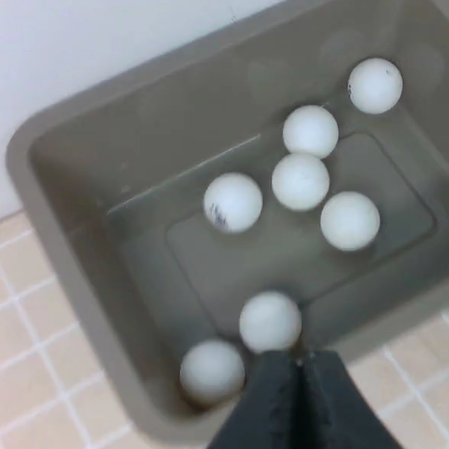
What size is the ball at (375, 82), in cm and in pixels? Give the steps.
Real size ≈ 4.0 cm
Edge pixels: (375, 58), (375, 114)
Size in pixels = 114 - 58 = 56 px
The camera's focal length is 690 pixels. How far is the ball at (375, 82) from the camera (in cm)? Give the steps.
Depth = focal length * real size / size in pixels = 690 * 4.0 / 56 = 49.3 cm
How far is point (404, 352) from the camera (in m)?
0.463
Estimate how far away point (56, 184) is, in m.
0.422
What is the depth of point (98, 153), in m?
0.439
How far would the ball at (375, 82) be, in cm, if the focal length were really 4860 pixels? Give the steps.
Depth = focal length * real size / size in pixels = 4860 * 4.0 / 56 = 347.1 cm
